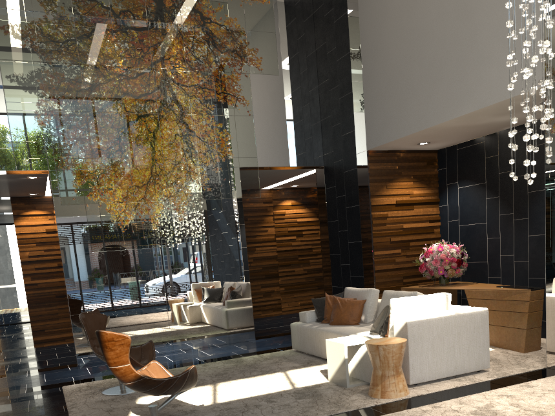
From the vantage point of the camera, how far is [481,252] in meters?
8.24

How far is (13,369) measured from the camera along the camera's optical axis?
8189mm

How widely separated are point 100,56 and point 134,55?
431mm

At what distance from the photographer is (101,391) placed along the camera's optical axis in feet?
20.3

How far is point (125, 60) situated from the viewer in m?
7.87

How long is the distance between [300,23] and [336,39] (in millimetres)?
877

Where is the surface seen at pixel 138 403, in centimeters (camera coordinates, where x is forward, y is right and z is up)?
(547, -144, -197)

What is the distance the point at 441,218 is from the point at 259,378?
14.5 ft

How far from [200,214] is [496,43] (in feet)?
13.7

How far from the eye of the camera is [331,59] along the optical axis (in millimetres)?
9588

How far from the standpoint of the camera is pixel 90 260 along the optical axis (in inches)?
325

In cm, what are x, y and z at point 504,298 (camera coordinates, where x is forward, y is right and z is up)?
(672, 280, -109)

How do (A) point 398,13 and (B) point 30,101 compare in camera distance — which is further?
(A) point 398,13

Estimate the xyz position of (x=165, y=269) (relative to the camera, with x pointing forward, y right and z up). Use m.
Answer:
(8.66, -1.73, -0.94)

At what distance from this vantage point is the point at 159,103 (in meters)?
7.98

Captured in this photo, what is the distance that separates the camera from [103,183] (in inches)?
298

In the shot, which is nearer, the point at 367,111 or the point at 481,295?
the point at 481,295

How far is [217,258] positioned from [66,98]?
3045mm

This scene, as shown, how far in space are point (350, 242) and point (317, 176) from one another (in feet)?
5.03

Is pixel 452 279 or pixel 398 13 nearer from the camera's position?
pixel 398 13

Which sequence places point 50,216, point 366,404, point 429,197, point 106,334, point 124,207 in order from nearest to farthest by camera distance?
point 106,334
point 366,404
point 124,207
point 429,197
point 50,216

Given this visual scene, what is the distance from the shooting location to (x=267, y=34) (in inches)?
343

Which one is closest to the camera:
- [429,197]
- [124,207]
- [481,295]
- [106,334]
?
[106,334]
